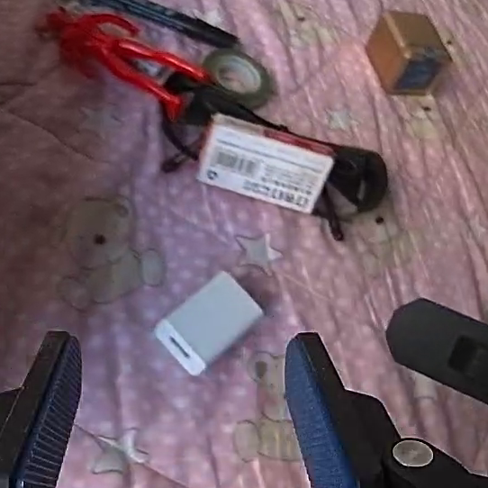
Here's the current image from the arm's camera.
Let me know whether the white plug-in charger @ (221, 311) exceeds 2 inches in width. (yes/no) no
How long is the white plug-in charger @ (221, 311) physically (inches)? 1.9 inches
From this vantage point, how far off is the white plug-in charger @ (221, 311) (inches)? 10.2 inches
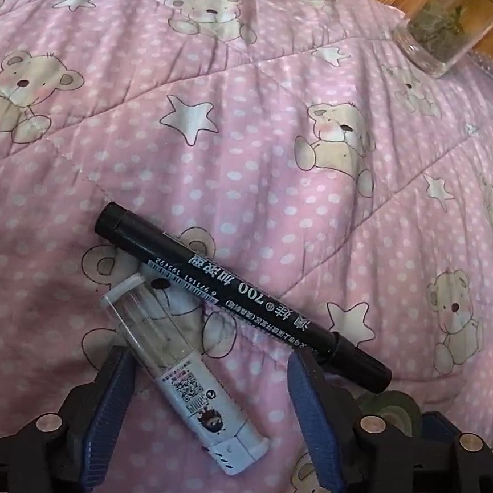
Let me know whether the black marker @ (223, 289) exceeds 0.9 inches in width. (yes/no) no
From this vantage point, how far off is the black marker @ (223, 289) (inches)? 4.9 inches
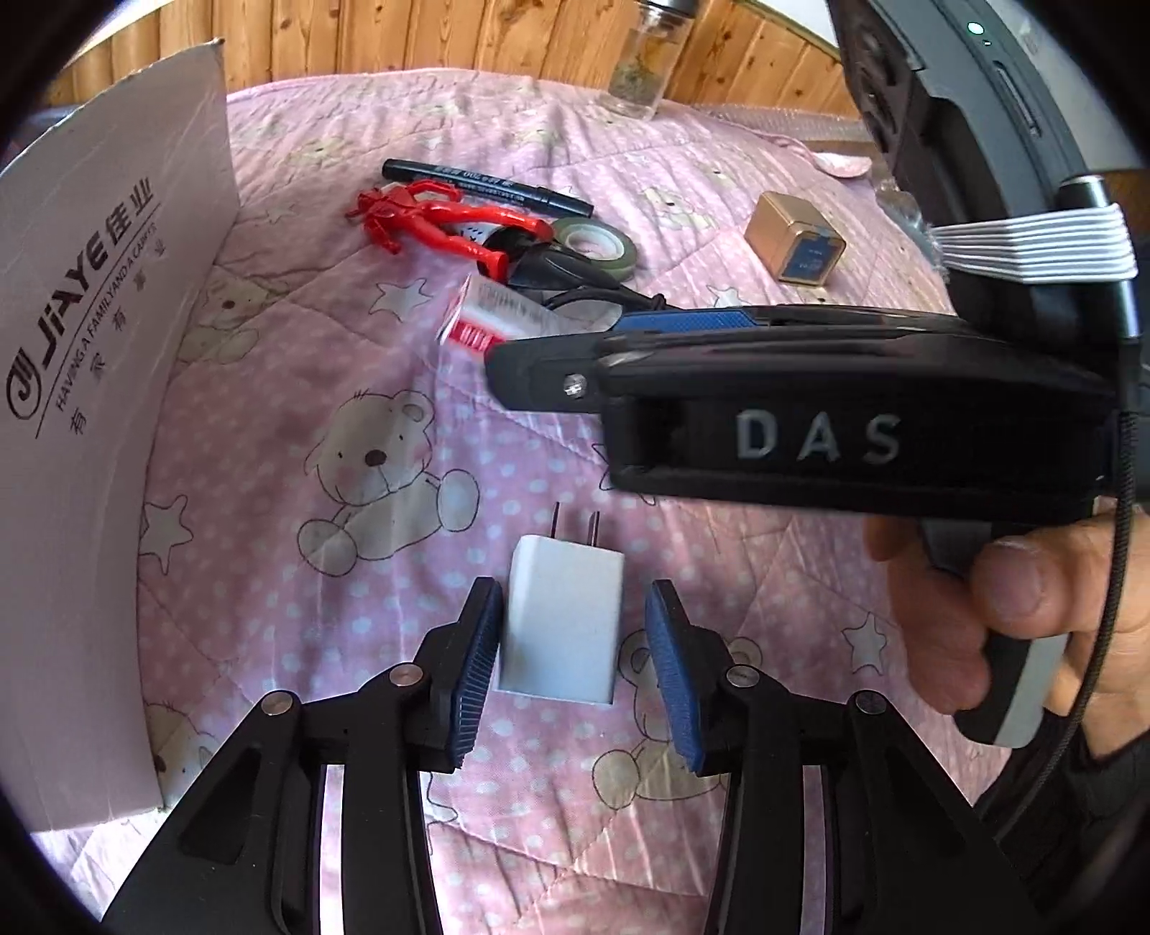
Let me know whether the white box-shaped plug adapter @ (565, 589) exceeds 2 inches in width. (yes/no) no
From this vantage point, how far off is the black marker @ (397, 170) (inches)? 8.1 inches
